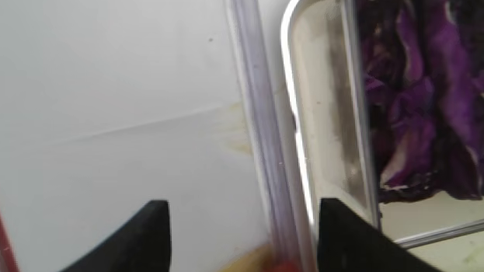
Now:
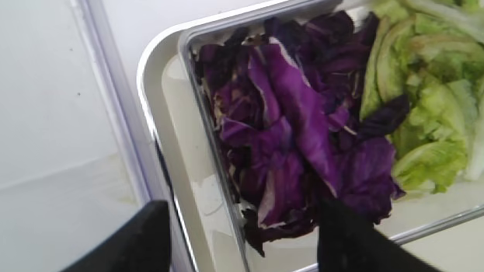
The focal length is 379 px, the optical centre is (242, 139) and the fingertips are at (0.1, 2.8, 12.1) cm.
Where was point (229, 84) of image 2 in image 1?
[370, 39]
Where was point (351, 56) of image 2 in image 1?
out of view
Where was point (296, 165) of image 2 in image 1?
[429, 129]
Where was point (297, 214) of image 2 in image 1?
[421, 178]
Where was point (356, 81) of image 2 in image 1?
out of view
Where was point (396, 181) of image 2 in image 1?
out of view
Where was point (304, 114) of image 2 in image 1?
[452, 75]
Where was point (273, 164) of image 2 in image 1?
[411, 125]
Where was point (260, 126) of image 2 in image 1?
[398, 85]
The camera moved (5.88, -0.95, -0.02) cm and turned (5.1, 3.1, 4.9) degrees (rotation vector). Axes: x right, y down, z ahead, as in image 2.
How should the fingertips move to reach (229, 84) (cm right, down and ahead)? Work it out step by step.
Same point in image 1: (370, 39)
Lens distortion: small
Corrected for the turn = (370, 39) rotated by (-5.1, -3.1, -4.9) degrees = (338, 66)
Shift in x = 338 - 229 = 109 px
Pixels from centre = 338 - 242 = 96 px
Depth = (focal length * move right - pixels from centre * move ahead) / shift = (379 * 5.88 - 96 * (-0.02)) / 109 = (2228.52 - (-1.92)) / 109 = 2230.44 / 109 = 20.5 cm
Right of the camera = (x - centre x) * depth / focal length = (229 - 242) * 20.5 / 379 = -0.7 cm
Down from the camera = (y - centre y) * depth / focal length = (84 - 139) * 20.5 / 379 = -3.0 cm
From the fingertips = (right, down, depth) - fingertips = (-0.7, -3.0, 20.5) - (0.1, 2.8, 12.1) = (-0.8, -5.8, 8.4) cm
Would the fingertips close on that exact spot? no
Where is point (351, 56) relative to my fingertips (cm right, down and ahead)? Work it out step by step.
Same point in image 1: out of view, so can't triangulate
Depth: about 22.1 cm
Right of the camera = (x - centre x) * depth / focal length = (351 - 242) * 22.1 / 379 = 6.4 cm
Down from the camera = (y - centre y) * depth / focal length = (56 - 139) * 22.1 / 379 = -4.8 cm
From the fingertips = (right, down, depth) - fingertips = (6.4, -4.8, 22.1) - (0.1, 2.8, 12.1) = (6.3, -7.6, 10.0) cm
Would the fingertips close on that exact spot? no
